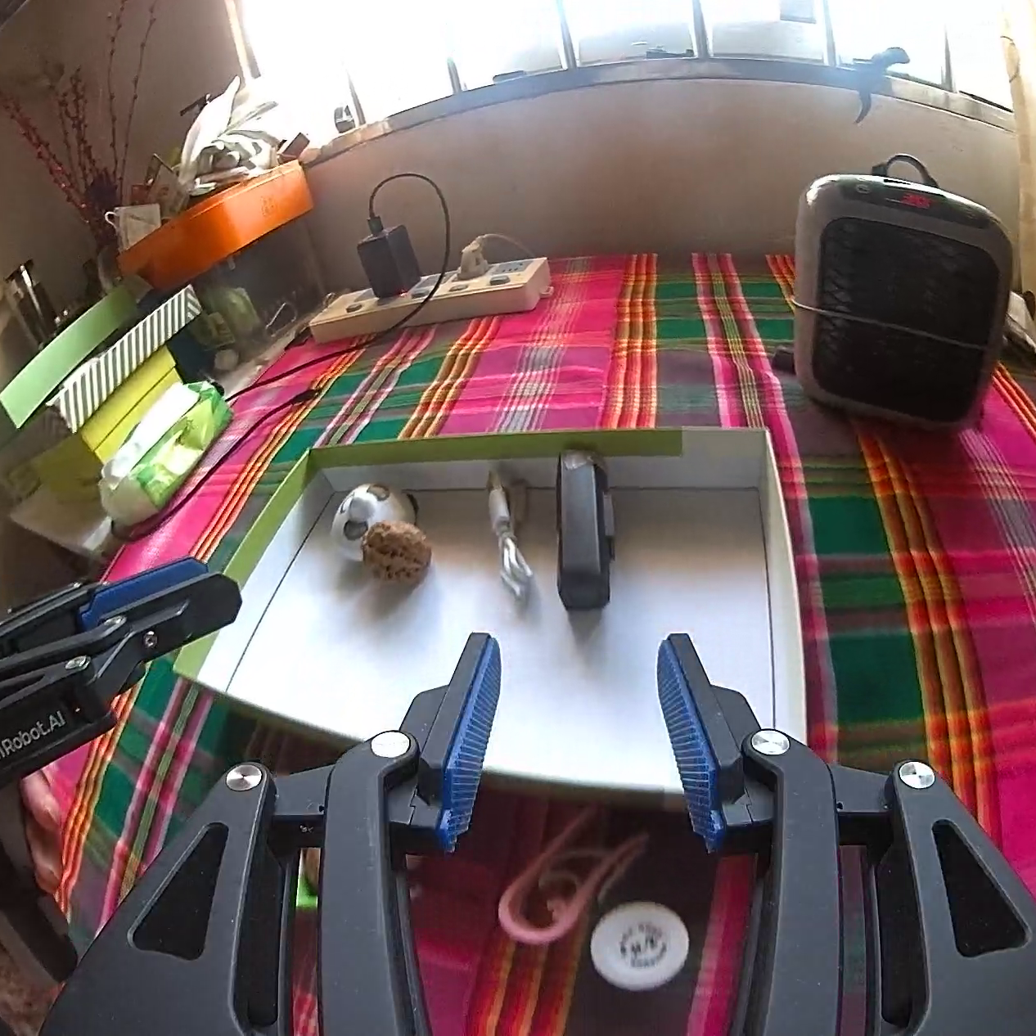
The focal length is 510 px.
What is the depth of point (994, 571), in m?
0.17
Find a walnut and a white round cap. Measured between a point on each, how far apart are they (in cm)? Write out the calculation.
Walnut: at (398, 553), depth ≈ 20.5 cm
White round cap: at (639, 941), depth ≈ 9.9 cm
Offset across the image ≈ 13.5 cm
Depth offset = 20.5 - 9.9 = 10.6 cm
Straight-line distance = sqrt(offset across the image^2 + depth offset^2) = sqrt(13.5^2 + 10.6^2) = 17.2 cm
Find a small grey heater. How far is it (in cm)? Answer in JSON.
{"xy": [903, 269], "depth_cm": 17.6}
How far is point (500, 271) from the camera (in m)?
0.43
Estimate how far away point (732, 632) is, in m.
0.18
